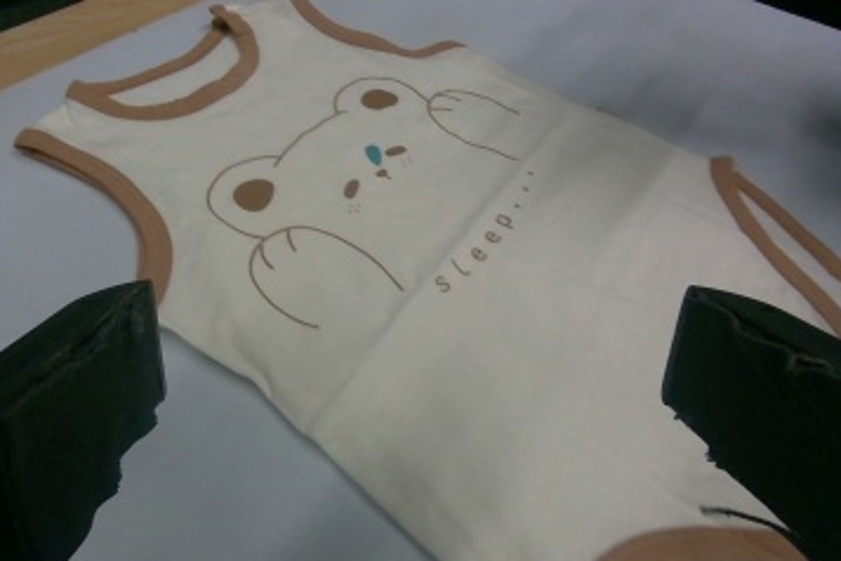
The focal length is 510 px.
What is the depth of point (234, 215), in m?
0.257
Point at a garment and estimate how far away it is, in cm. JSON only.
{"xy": [429, 241], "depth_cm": 25.6}
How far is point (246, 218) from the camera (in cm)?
25.6
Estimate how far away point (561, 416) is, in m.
0.206
